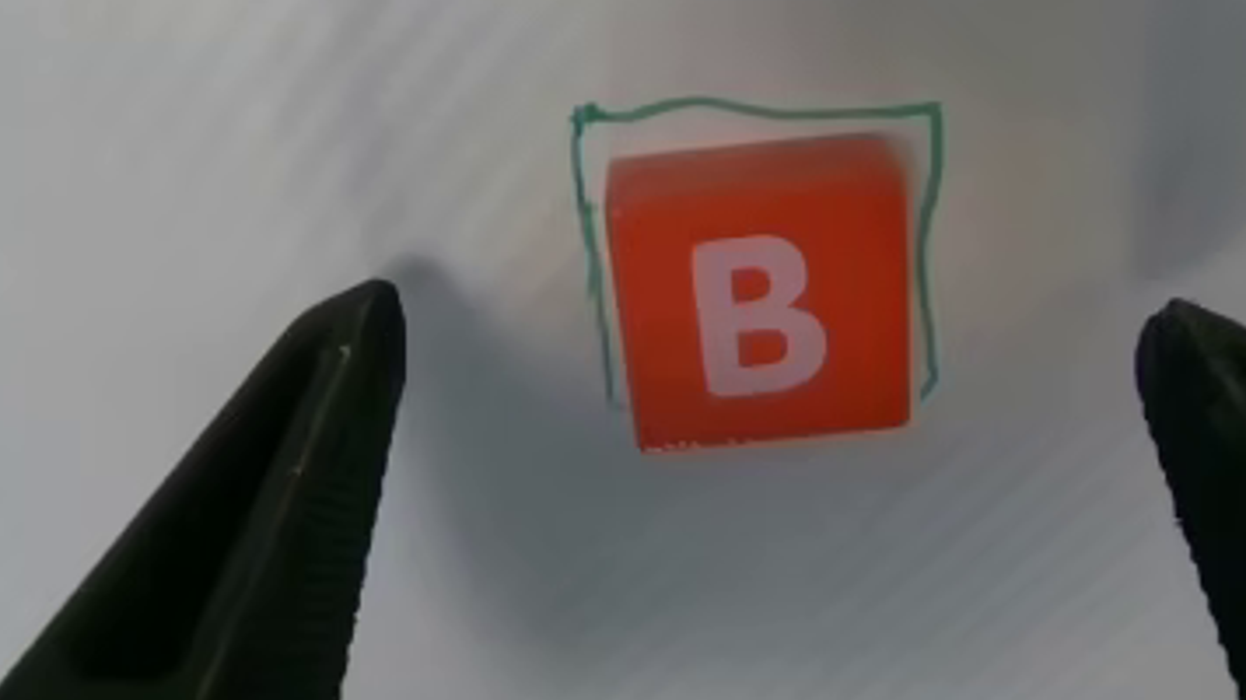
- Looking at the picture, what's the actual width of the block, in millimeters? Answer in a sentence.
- The block is approximately 29 mm in width.
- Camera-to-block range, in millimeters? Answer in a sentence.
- The distance between the lens and the block is 112 mm.
